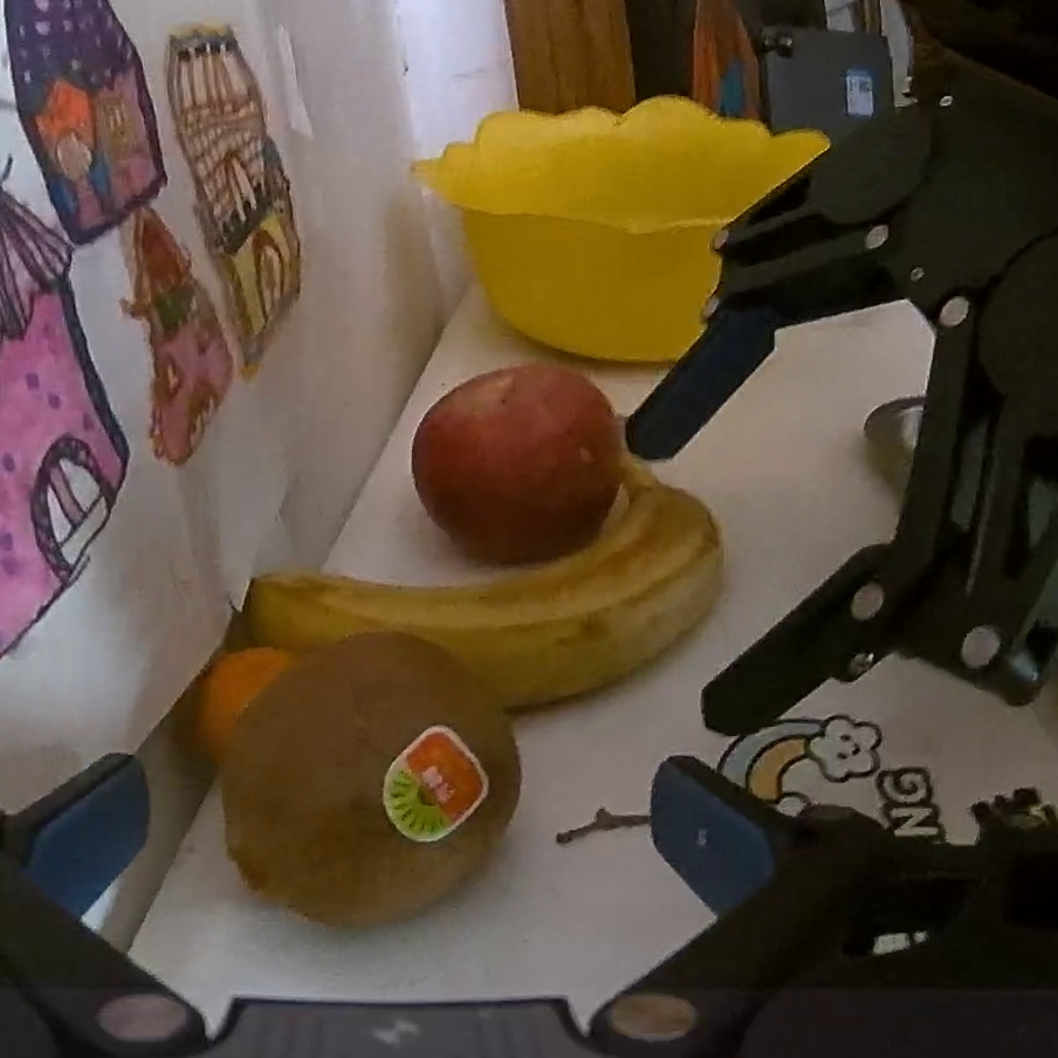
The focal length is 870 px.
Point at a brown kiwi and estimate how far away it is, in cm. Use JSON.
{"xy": [370, 775], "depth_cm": 15.6}
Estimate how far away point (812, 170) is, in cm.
20.7
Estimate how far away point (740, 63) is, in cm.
100.6
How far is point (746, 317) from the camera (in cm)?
22.1
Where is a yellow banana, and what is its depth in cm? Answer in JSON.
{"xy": [507, 617], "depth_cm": 21.6}
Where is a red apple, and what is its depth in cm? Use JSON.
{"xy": [516, 461], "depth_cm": 26.2}
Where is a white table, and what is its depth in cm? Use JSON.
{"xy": [576, 867], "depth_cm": 18.1}
